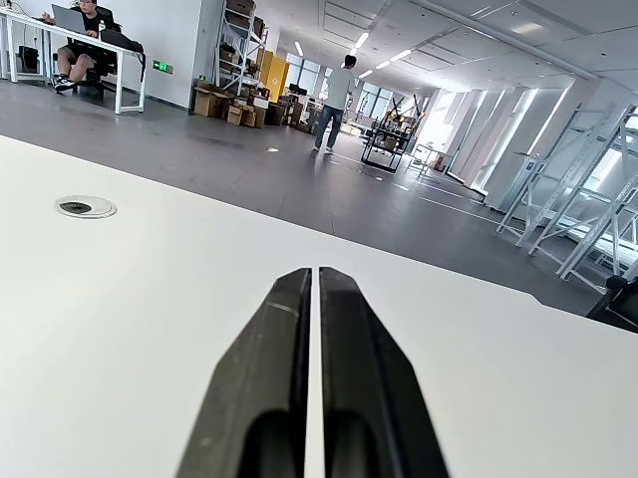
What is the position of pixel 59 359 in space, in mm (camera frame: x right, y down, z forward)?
(-160, 65, 187)

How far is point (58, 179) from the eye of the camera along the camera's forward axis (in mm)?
378

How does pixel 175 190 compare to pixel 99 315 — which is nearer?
pixel 99 315

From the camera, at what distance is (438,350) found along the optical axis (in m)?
0.320

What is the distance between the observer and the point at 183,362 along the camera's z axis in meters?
0.212

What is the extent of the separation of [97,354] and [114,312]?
41mm

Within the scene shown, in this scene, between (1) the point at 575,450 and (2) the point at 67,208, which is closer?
(1) the point at 575,450

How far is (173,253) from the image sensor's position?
12.58 inches

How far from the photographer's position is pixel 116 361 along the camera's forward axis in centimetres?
19.8

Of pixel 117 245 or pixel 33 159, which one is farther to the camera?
pixel 33 159

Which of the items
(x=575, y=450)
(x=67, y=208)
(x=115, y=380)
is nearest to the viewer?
(x=115, y=380)

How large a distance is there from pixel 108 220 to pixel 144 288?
129 millimetres

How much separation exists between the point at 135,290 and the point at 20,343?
81 mm

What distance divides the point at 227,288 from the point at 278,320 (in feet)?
0.799

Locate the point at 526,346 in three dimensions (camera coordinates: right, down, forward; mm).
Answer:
(265, 115, 384)

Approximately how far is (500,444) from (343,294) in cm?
25.3

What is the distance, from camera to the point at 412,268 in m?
0.483

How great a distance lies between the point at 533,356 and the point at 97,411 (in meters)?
0.438

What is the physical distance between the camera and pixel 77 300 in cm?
23.0

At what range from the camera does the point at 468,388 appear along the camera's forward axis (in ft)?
0.924

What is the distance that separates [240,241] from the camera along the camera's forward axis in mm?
387

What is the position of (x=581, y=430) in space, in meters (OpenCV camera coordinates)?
(0.246, 0.163, 0.278)

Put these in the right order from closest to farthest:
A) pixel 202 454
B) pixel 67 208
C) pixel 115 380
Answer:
pixel 202 454, pixel 115 380, pixel 67 208
